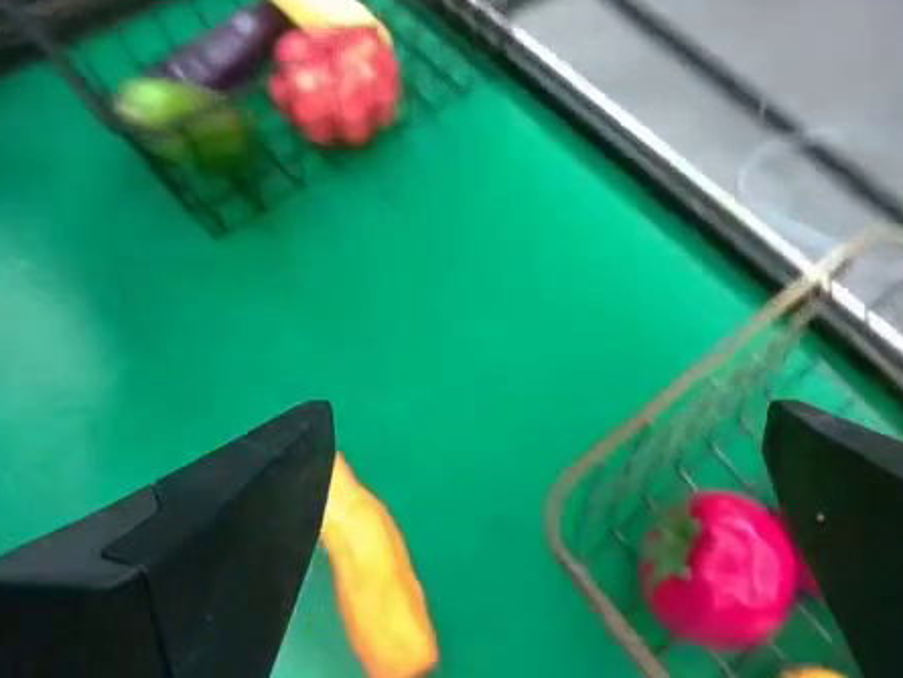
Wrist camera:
<question>If a text caption were centered exactly between the fruit at pixel (185,122) and the tomato at pixel (721,565), on which side of the caption would the fruit at pixel (185,122) be: left or right?</question>
<answer>Left.</answer>
<question>Would the tomato at pixel (721,565) be left of centre in a horizontally flipped copy of this image?</question>
<answer>Yes.</answer>
<question>Would lifting the fruit at pixel (185,122) straight up in the picture leave it on the right side of the image?</question>
<answer>No.</answer>
